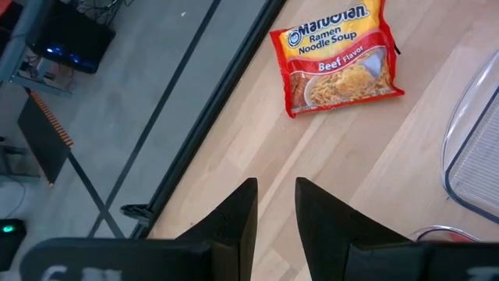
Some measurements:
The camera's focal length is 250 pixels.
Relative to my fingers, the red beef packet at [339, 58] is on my right.
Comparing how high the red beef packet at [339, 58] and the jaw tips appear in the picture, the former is higher.
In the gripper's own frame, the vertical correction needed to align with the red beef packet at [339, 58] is 48 millimetres up.
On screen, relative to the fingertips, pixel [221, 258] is lower.
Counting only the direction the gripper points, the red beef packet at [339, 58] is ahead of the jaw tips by 213 millimetres.
